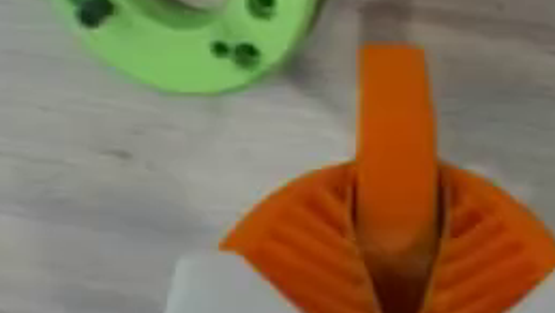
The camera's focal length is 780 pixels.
> how far away is the spot at pixel (x=423, y=172) from the camera in this shot
[cm] Leave out the unit.
17.8
> In this image, is the spot at pixel (x=275, y=46) over 40 centimetres away from the camera?
No
> Would you say the spot at pixel (x=236, y=269) is behind the spot at pixel (x=515, y=5), depth-wise, from the camera's view?
No
> How far back from the lens is the spot at pixel (x=131, y=63)? [cm] Leave out the unit.
27.3
> Find the depth of the spot at pixel (x=326, y=108). [cm] Leave out the unit.
28.9
> How far from the spot at pixel (x=131, y=63) is the spot at pixel (x=423, y=172)? [cm] Leave out the unit.
13.0
